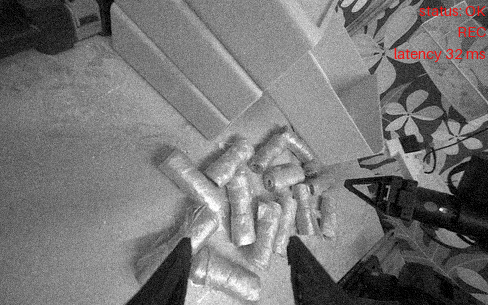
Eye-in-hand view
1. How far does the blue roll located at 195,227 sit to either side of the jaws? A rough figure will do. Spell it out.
Left by six centimetres.
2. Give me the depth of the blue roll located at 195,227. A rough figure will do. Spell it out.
Twenty-two centimetres.
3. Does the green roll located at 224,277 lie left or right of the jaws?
Left.
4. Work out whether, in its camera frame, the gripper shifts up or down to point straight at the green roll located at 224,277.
Down.
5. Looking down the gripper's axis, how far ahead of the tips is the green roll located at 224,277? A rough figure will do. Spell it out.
Seven centimetres.
